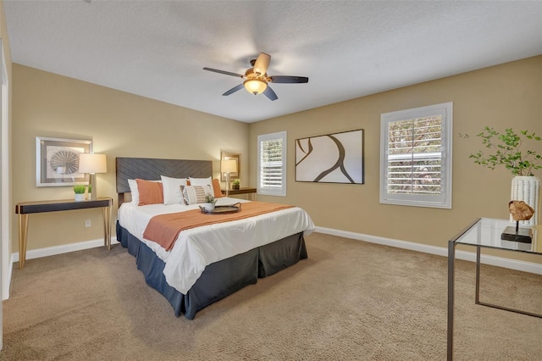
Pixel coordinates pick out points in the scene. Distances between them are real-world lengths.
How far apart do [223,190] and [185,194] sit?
1.67 meters

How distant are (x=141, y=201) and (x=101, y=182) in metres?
0.92

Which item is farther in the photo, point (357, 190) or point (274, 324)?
point (357, 190)

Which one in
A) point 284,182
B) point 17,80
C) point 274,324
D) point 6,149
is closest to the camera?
point 274,324

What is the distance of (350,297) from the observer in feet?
7.73

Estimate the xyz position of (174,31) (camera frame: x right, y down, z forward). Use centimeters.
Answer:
(-98, -151, 241)

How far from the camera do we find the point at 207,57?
289 cm

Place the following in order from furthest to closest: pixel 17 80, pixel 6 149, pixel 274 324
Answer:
1. pixel 17 80
2. pixel 6 149
3. pixel 274 324

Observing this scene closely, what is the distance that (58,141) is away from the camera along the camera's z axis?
11.4ft

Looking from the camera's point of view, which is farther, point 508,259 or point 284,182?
point 284,182

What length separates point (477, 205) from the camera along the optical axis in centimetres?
324

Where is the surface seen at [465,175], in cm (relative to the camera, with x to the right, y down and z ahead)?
(272, -7, 331)

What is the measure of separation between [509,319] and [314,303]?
5.38 feet

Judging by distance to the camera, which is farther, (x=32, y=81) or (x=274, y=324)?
(x=32, y=81)

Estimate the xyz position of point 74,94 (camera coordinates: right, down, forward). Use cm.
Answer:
(-301, -131, 362)

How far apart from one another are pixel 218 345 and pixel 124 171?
3.47 meters

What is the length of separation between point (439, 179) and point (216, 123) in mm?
4506

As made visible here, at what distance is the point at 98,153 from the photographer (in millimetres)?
3822

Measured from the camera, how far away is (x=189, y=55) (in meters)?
2.86

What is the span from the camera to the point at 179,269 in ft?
6.45

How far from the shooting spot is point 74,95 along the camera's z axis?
3.63 meters

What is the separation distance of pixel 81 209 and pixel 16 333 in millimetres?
2304

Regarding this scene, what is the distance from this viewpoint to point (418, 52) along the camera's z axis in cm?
275
